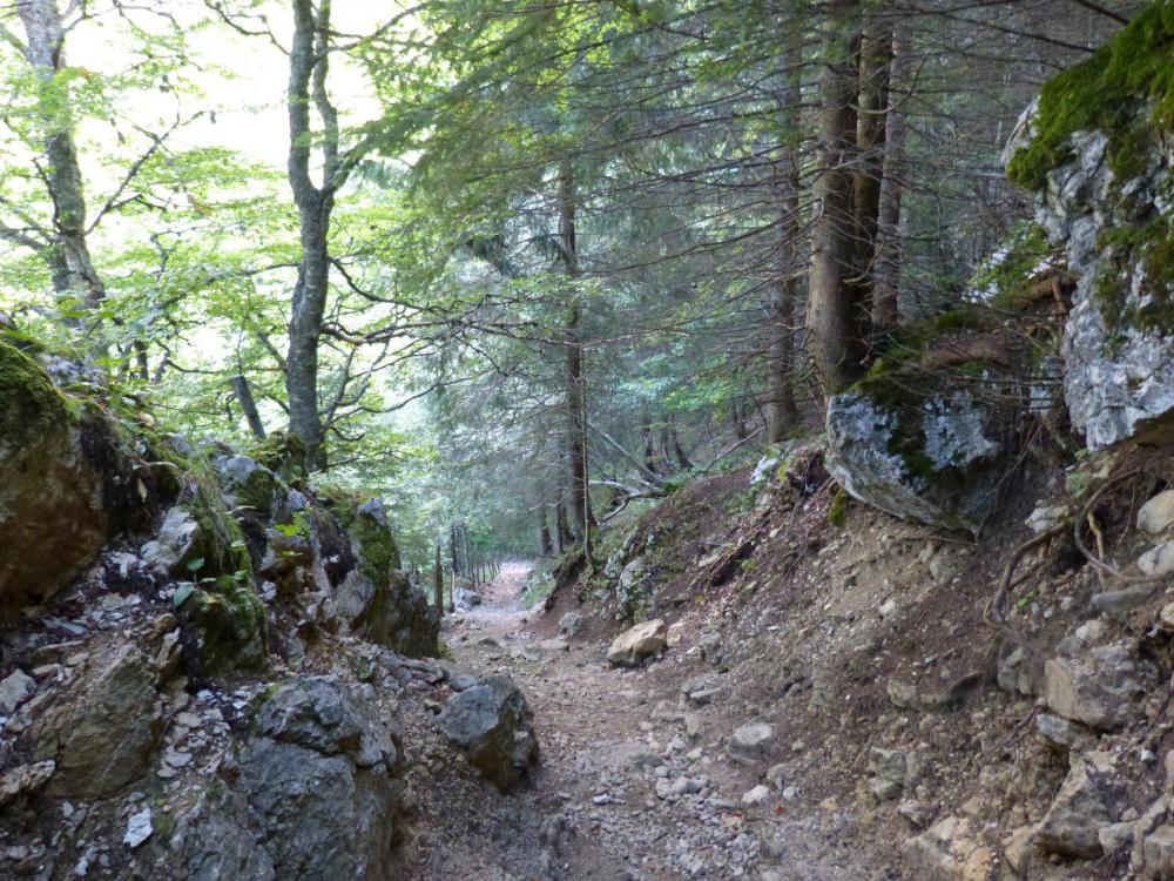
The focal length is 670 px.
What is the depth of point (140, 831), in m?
2.676
